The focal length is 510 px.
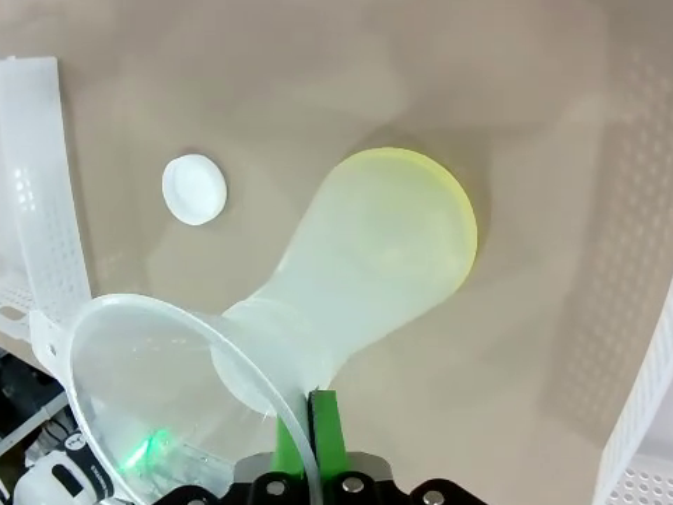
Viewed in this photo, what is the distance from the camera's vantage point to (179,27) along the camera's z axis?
1.088 ft

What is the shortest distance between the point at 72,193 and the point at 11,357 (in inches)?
76.94

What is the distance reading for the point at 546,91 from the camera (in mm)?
256

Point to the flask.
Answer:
(328,300)

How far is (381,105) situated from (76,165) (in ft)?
0.980

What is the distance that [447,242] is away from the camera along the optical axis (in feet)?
0.936

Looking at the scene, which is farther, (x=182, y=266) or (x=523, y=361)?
(x=182, y=266)

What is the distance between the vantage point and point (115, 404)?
155 millimetres

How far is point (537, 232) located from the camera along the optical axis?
28.6 centimetres

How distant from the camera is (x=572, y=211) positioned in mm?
273

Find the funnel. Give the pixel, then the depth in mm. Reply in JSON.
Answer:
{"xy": [161, 368], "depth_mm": 158}

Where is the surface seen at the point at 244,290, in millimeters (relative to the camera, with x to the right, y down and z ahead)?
(-73, 30, 397)

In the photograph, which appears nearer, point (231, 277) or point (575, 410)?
point (575, 410)

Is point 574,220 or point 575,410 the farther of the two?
point 575,410

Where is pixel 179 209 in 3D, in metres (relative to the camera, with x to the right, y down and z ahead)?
(-0.121, -0.035, 0.382)

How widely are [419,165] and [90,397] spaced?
0.212m

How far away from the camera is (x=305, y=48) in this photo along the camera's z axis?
0.303 meters

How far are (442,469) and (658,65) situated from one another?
1.082ft

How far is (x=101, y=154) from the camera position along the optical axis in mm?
409
